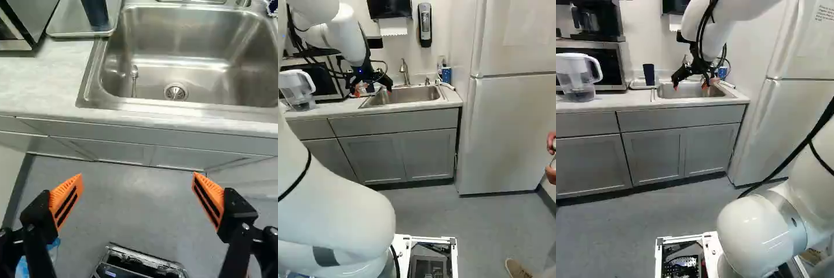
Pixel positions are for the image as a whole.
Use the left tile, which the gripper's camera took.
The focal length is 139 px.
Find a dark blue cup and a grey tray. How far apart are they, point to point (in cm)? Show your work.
Dark blue cup: at (97, 13), depth ≈ 44.2 cm
Grey tray: at (67, 21), depth ≈ 48.4 cm
Offset in the image plane ≈ 11.6 cm
Depth offset = 48.4 - 44.2 = 4.2 cm
Straight-line distance = √(offset in the image plane² + depth offset²) = √(11.6² + 4.2²) = 12.3 cm
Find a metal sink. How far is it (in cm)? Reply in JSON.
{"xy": [236, 63], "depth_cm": 62.1}
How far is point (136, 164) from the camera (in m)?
1.151
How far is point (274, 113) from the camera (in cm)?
35.5
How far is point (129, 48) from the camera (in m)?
0.635
